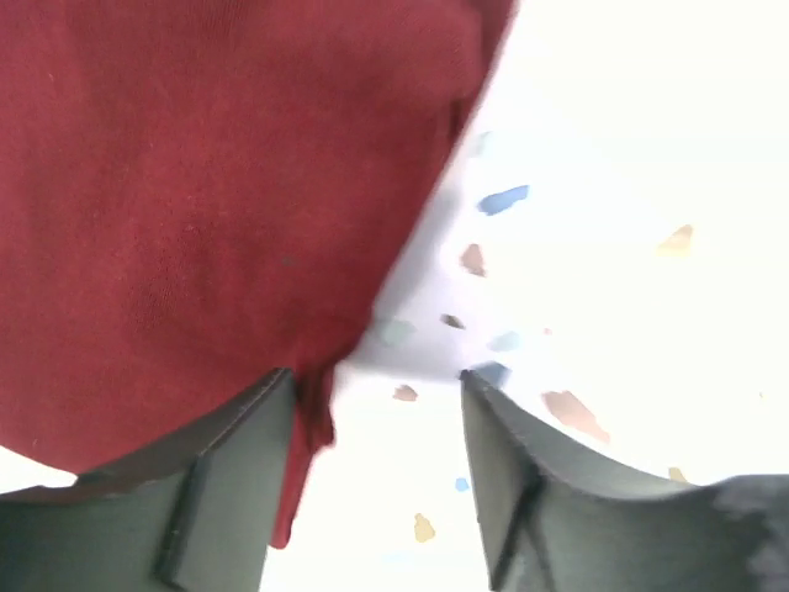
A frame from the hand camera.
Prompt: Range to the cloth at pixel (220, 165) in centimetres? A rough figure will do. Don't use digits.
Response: fifteen centimetres

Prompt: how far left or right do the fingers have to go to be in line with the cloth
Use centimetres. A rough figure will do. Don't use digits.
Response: five centimetres to the left

